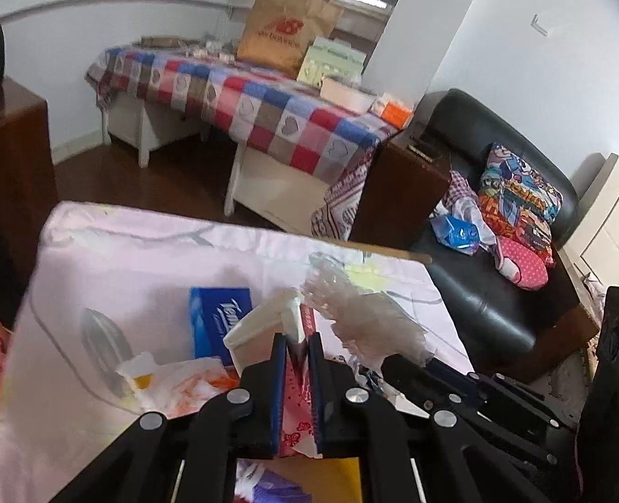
How far away from the viewer does the blue packet at 457,231 sit? (in centimetres) Round it. Tell me briefly.
=> Roughly 72 cm.
Is the pink-and-white printed carton at 295,400 nearer to the point the photo was taken from than the brown paper bag at 281,32? Reply YES or NO.
=> YES
Straight-line distance, point 356,260 to point 105,185? (in centimetres) Round it. Answer in a sentence.
=> They're about 114 cm apart.
How far is point 399,160 from me, looking through this camera? (in centimetres) Round it. Tell me briefly.
=> Maybe 62 cm.
